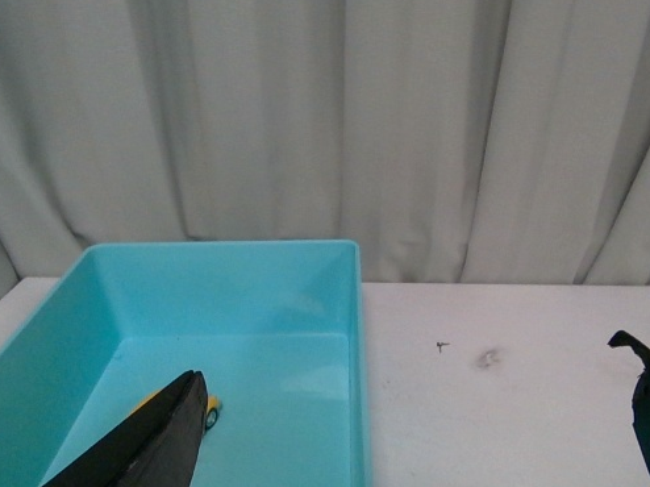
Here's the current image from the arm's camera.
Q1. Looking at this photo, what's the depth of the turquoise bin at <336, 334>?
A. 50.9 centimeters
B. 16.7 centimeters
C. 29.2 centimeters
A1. A

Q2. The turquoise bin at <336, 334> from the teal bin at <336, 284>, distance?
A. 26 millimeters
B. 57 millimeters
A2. B

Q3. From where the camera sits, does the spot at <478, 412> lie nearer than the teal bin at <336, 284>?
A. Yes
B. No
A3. A

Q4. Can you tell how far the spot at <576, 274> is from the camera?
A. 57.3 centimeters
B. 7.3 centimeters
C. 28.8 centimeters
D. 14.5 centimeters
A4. A

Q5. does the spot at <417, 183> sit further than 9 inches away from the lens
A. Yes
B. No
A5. A

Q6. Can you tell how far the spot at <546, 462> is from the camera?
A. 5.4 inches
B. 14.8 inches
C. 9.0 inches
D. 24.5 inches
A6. B

